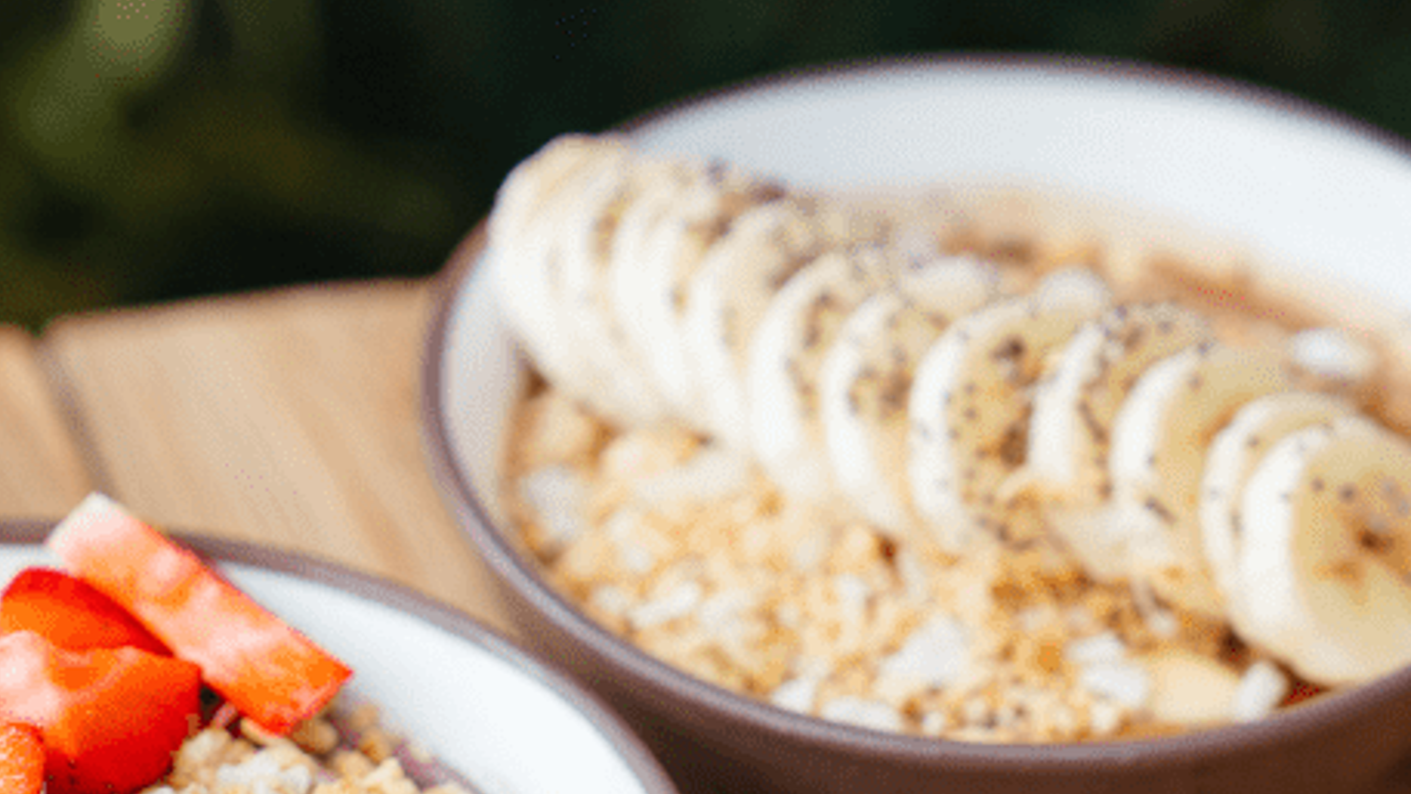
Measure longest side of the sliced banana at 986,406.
About 4.0 cm
